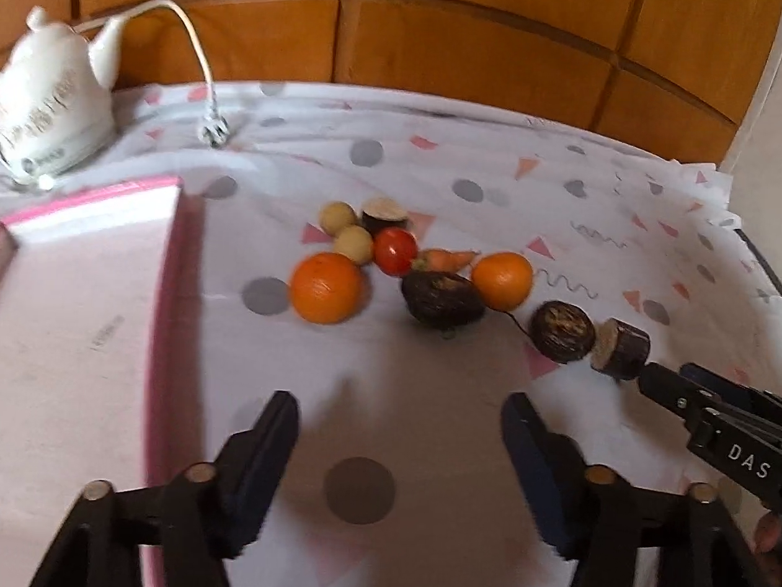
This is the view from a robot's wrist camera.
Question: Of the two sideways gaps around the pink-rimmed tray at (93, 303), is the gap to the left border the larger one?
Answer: no

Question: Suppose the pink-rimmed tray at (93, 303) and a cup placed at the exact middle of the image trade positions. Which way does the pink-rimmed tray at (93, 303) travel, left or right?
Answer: right

